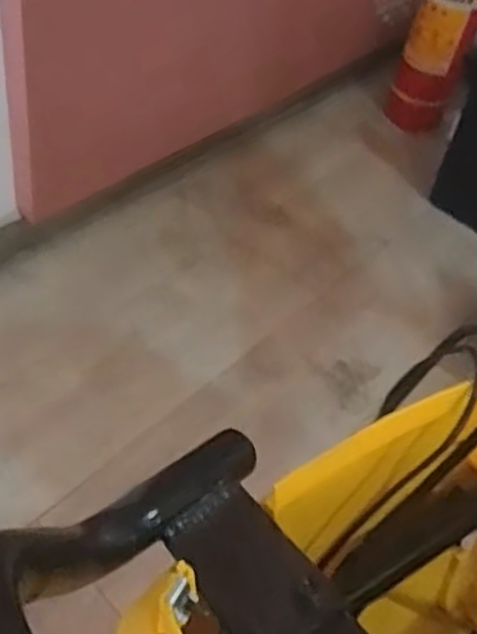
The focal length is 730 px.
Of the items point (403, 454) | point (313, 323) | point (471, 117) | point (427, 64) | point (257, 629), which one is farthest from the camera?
point (427, 64)

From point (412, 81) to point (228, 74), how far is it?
395mm

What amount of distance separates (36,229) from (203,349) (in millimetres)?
347

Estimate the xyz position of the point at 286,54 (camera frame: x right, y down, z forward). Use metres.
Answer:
(0.106, -0.583, 1.607)

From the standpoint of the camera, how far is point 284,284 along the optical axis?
1254mm

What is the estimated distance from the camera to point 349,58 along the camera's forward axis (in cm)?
162.9

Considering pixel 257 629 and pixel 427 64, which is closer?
pixel 257 629

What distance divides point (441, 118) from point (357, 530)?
53.22 inches

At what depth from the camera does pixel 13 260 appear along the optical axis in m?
1.17

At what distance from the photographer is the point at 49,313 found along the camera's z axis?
3.746 feet

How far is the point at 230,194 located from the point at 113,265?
29.7 centimetres

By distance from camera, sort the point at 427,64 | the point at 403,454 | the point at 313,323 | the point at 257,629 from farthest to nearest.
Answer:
1. the point at 427,64
2. the point at 313,323
3. the point at 403,454
4. the point at 257,629

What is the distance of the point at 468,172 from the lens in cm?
137.2

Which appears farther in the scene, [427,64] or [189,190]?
[427,64]

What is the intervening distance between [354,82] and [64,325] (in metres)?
0.96

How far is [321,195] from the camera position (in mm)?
1437

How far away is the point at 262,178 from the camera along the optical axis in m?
1.44

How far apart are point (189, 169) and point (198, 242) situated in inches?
7.67

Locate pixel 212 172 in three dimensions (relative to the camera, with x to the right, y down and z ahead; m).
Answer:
(-0.052, -0.283, 1.416)

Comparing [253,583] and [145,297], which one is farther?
[145,297]

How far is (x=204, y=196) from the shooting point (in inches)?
53.98

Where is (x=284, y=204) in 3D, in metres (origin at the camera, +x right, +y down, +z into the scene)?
(0.087, -0.219, 1.416)

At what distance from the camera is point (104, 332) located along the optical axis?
115.0 centimetres
